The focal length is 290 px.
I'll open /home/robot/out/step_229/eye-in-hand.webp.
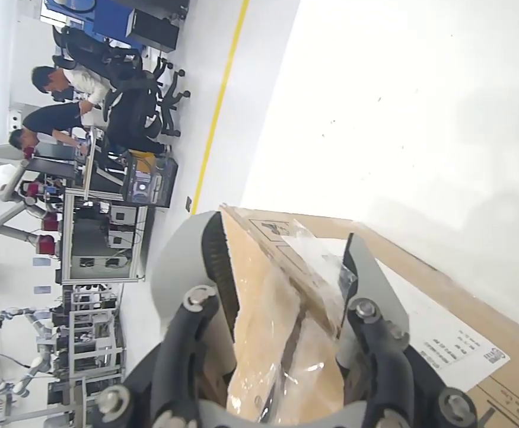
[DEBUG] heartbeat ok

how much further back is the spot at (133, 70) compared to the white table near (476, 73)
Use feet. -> 8.1
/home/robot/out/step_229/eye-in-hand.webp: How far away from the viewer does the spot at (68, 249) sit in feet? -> 10.3
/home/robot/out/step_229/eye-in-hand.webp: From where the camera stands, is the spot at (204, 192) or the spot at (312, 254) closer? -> spot at (312, 254)
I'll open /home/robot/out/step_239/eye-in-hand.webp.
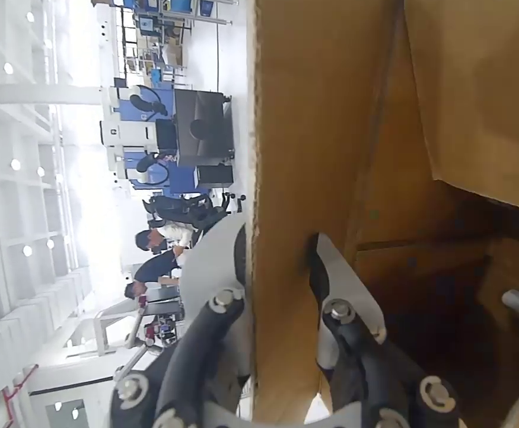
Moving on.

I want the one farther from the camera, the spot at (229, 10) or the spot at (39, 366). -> spot at (39, 366)
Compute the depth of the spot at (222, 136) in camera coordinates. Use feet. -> 11.9
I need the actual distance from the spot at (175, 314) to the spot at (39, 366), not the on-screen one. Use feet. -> 20.9
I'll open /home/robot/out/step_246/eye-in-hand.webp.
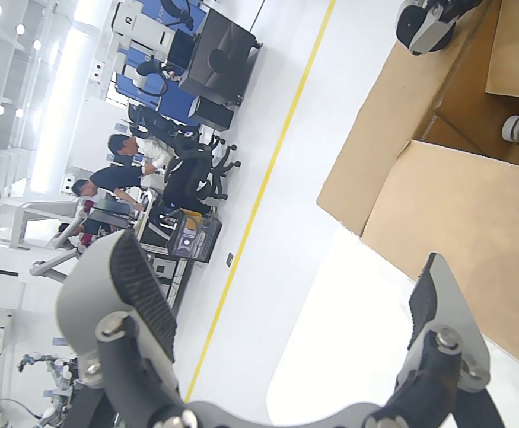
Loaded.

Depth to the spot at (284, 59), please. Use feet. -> 9.0
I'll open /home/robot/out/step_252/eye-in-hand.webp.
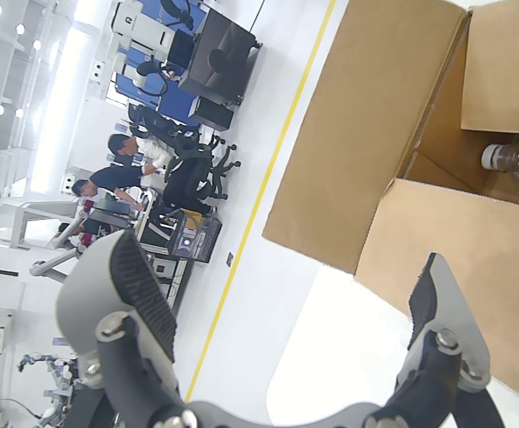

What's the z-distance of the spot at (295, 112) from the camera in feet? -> 7.4
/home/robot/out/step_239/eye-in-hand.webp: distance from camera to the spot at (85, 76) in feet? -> 22.3
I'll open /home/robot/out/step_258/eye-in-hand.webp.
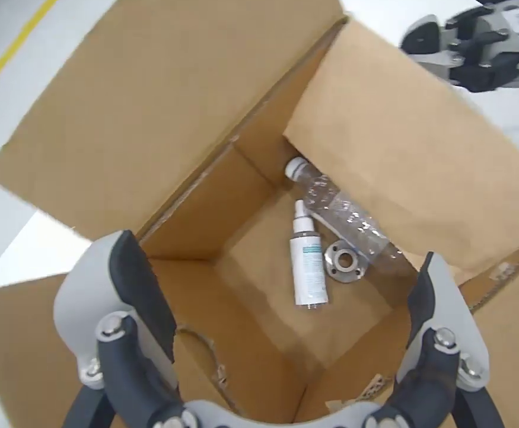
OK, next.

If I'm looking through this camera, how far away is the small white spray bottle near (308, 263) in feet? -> 1.1
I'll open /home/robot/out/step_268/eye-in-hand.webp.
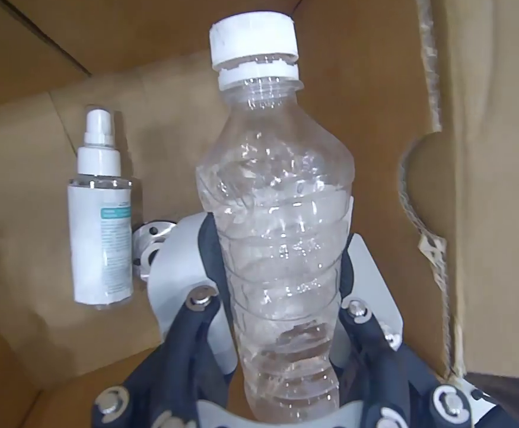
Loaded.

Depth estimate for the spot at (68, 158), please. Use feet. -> 0.7
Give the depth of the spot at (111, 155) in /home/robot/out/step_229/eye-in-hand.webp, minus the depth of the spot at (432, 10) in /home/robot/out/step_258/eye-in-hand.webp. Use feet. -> 8.8
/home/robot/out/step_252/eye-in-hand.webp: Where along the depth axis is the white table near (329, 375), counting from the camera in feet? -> 1.6
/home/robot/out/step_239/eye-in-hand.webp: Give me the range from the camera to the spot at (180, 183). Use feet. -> 14.7
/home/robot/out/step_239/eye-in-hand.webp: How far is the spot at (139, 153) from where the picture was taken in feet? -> 12.6
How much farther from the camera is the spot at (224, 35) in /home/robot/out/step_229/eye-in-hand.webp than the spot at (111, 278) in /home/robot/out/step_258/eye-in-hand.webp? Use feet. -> 6.9
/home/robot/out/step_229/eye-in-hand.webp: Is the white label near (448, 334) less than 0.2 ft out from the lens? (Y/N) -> N.
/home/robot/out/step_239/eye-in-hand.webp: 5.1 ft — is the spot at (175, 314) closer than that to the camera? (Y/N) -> N.
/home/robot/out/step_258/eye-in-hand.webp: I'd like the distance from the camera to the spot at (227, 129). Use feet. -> 0.9
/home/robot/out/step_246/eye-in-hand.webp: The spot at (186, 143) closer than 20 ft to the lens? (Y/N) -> Y.
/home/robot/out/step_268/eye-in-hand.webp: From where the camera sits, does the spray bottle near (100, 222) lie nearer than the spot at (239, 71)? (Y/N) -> N.
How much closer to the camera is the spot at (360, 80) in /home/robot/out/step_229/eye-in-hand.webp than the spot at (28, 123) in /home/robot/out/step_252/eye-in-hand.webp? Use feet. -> 19.7
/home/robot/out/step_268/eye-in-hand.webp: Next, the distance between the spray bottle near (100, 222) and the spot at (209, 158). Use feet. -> 0.4
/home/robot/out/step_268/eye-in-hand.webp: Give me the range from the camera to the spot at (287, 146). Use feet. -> 0.3
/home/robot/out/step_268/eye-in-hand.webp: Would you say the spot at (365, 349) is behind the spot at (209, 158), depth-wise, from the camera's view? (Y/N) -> N.
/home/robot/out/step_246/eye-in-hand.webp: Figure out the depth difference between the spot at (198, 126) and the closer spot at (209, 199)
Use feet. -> 2.3
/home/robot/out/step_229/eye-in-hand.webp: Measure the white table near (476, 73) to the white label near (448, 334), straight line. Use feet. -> 0.7
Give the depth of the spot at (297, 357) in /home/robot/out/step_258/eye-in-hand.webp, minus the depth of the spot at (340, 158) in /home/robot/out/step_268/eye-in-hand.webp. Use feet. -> 0.8
